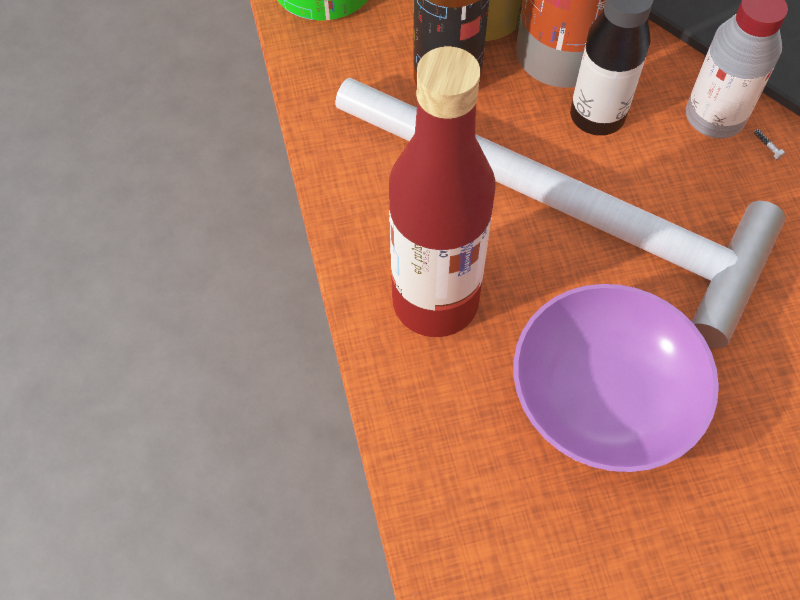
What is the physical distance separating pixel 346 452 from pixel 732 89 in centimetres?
84.8

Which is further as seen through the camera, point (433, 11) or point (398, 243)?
point (433, 11)

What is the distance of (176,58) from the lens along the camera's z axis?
1714 mm

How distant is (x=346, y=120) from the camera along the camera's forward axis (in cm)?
72.8

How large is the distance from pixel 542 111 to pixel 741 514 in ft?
1.078

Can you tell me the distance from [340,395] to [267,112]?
0.548m

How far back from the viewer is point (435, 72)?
1.479 ft

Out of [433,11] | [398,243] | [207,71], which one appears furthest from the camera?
[207,71]

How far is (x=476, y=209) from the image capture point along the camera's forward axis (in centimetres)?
51.9

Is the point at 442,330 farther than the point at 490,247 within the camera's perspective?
No

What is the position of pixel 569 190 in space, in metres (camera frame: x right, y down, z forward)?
(0.119, -0.077, 0.666)

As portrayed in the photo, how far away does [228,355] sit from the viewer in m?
1.440

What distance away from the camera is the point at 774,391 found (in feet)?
2.040

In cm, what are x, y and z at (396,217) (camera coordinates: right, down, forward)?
(-0.2, -4.7, 53.7)

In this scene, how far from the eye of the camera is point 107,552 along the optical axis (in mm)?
1304

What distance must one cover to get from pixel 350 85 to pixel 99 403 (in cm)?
86.4

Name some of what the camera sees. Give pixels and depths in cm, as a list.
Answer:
- bolt [770,145]: 70.7 cm

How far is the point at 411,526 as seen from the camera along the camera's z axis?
58.2 centimetres
